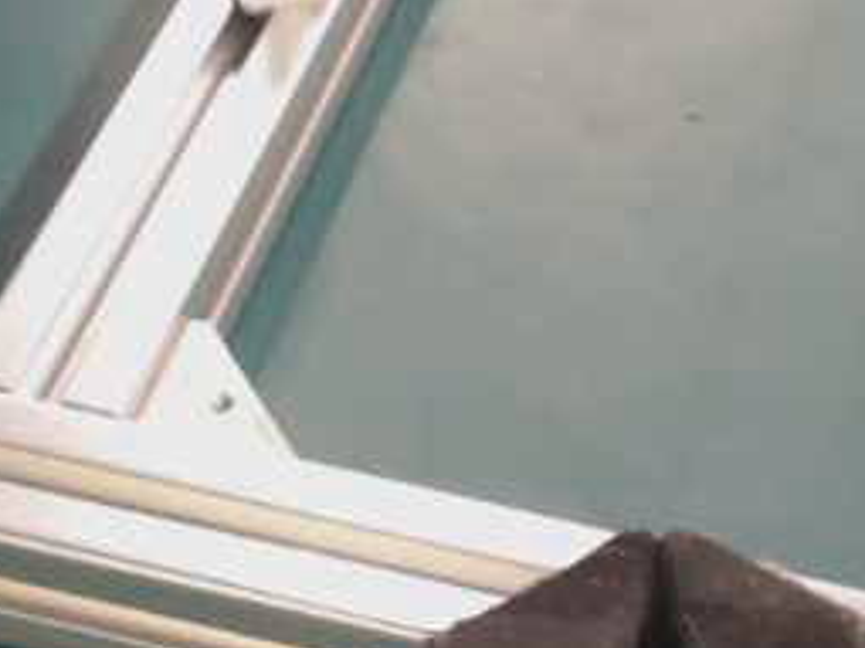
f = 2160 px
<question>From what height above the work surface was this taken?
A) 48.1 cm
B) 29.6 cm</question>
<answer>B)</answer>
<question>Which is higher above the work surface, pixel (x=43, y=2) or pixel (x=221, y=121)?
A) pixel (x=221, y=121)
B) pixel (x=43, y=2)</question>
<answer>A)</answer>
